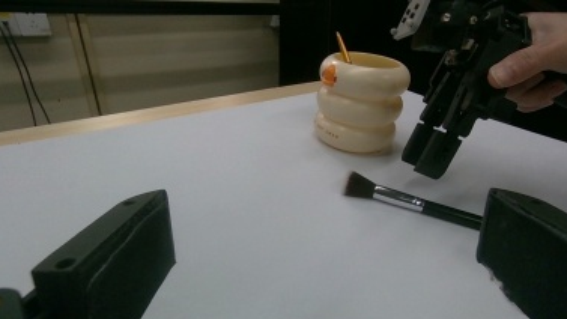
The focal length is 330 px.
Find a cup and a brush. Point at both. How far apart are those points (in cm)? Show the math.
Cup: pixel (363, 101), depth ≈ 35.1 cm
Brush: pixel (415, 203), depth ≈ 29.5 cm
Gap in the image plane ≈ 11.2 cm
Depth gap = 35.1 − 29.5 = 5.6 cm
Distance = √(gap in the image plane² + depth gap²) = √(11.2² + 5.6²) = 12.5 cm
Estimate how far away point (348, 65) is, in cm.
34.2
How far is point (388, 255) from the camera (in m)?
0.248
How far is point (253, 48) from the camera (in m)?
1.759
